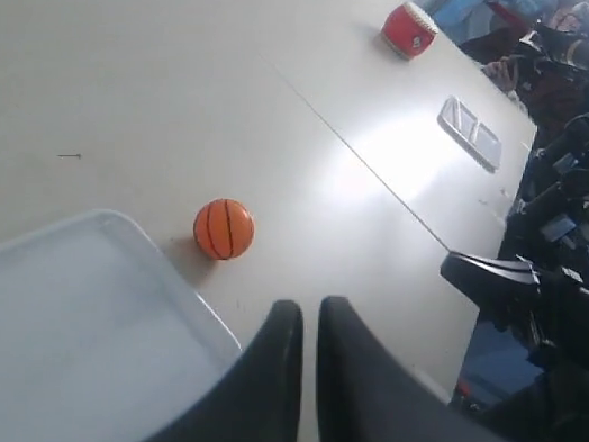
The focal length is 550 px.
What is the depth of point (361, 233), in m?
0.75
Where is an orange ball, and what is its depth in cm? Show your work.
Pixel: (224, 227)
Opposite edges: (193, 229), (254, 229)
Apparent span = 254 - 193 = 61 px
True span ≈ 5.7 cm
Depth = focal length × true span / apparent span = 550 × 5.7 / 61 = 51.4 cm
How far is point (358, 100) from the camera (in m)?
1.05
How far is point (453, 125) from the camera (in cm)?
130.5
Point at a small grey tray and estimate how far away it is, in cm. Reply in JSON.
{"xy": [470, 132], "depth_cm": 135.2}
